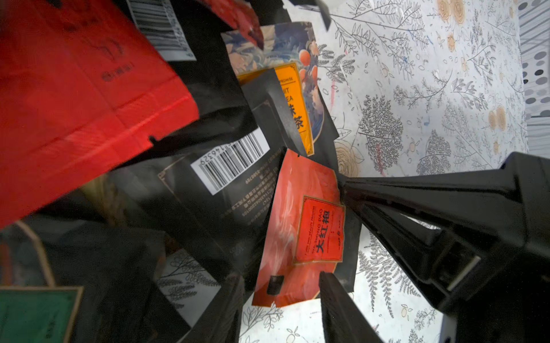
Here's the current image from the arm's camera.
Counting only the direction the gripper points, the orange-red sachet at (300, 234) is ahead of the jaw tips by 23 millimeters.
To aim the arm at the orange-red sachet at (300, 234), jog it 13 millimeters to the right and 7 millimeters up.
